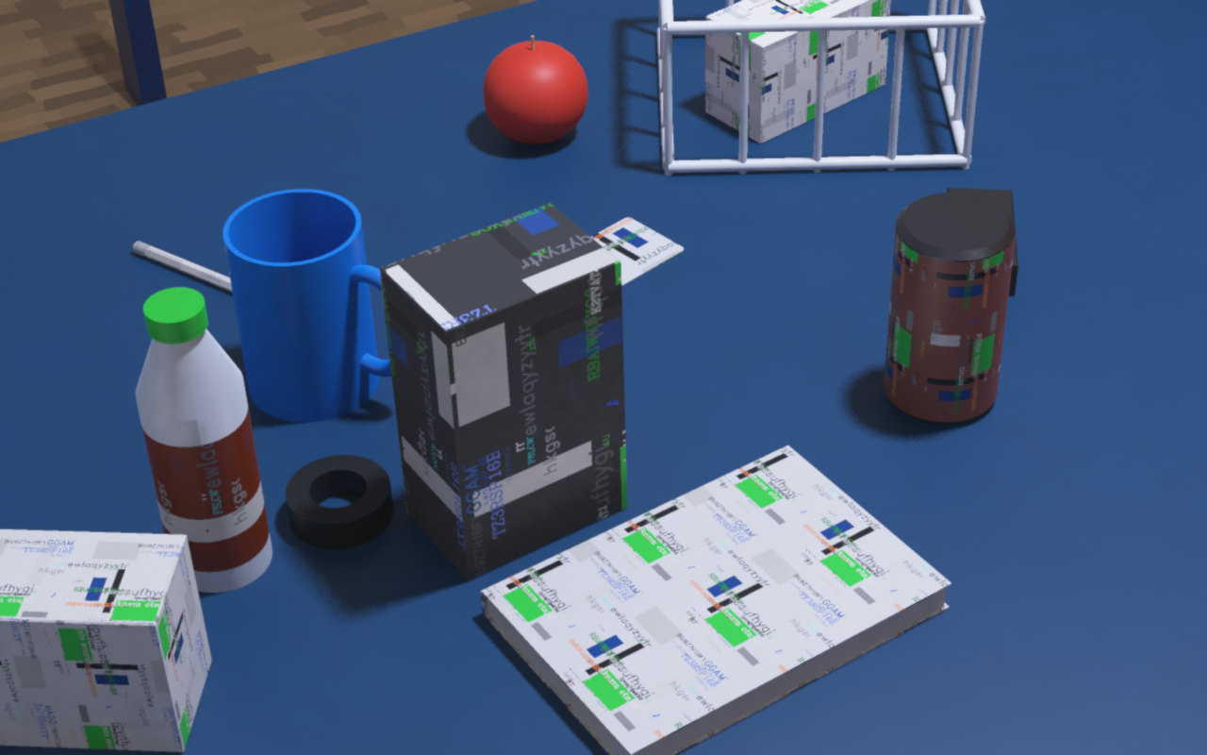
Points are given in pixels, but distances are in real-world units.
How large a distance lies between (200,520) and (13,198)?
442 mm

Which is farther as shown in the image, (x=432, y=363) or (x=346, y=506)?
(x=346, y=506)

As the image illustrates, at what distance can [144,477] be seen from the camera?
46.50 inches

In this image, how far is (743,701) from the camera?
3.341 feet

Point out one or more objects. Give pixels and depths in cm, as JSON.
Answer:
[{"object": "mug", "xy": [304, 304], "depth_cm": 116.4}, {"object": "pencil", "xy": [182, 265], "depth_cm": 133.6}]

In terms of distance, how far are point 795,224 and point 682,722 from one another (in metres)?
0.464

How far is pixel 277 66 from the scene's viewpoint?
3.369m

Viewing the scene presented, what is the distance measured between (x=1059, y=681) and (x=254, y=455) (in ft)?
1.404

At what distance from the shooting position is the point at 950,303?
1141 millimetres

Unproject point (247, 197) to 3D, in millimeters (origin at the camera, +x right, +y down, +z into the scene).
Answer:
(-243, -122, 1410)

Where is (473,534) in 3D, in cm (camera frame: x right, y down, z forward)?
(-6.8, 8.3, 108.9)

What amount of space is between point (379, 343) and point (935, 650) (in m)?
0.410

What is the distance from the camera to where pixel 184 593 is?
1.009 metres

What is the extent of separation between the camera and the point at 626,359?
4.121ft

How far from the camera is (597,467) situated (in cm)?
111.7

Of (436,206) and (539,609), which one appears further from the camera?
(436,206)

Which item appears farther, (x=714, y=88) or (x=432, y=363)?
(x=714, y=88)

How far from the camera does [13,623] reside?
3.174 ft
